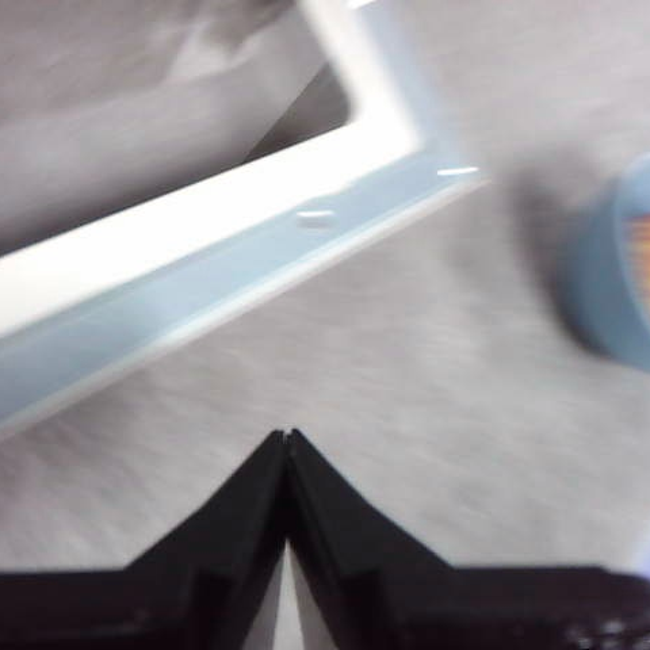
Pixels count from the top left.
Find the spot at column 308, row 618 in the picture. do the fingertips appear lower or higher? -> Higher.
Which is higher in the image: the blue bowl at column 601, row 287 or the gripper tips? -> The blue bowl at column 601, row 287.
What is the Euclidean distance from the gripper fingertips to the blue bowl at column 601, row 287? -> 251 mm.
